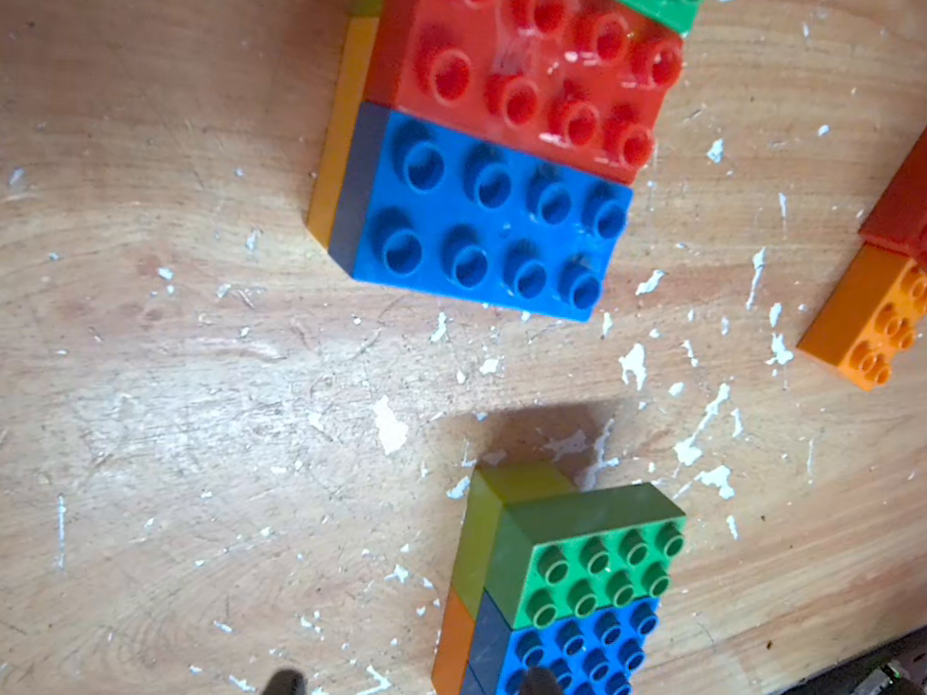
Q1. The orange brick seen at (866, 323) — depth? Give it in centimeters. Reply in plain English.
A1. Roughly 24.4 centimeters.

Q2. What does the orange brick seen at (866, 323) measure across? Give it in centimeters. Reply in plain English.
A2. 3.7 centimeters wide.

